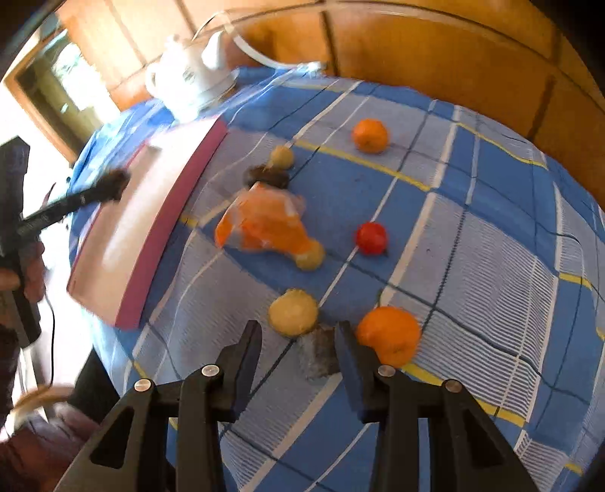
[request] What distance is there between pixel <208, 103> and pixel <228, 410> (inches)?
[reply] They're about 19.3 inches apart.
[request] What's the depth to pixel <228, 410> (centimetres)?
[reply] Looks like 6.2 centimetres.
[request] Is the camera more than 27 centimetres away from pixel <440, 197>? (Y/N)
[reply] N.
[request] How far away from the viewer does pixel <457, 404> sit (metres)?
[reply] The depth is 0.055 metres.
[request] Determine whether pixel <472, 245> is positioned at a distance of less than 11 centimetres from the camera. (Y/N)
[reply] N.
